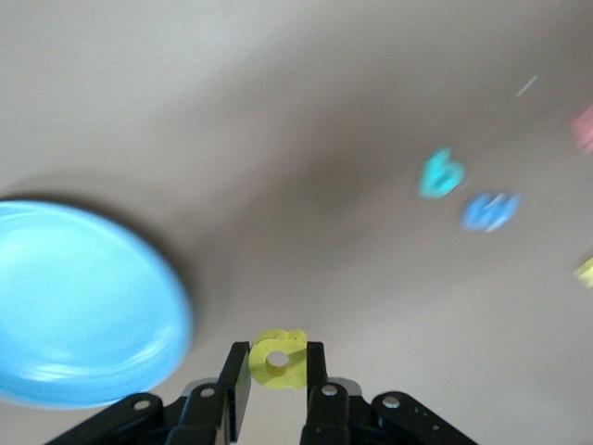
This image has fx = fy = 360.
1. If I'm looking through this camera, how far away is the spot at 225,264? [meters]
0.295 meters.
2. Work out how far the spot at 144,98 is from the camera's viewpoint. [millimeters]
235 millimeters.
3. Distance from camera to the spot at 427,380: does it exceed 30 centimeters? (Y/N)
Y.
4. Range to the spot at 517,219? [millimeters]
307 millimeters.
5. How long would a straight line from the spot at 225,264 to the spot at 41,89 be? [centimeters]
17.2 centimeters.
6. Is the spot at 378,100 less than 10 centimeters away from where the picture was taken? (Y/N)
N.
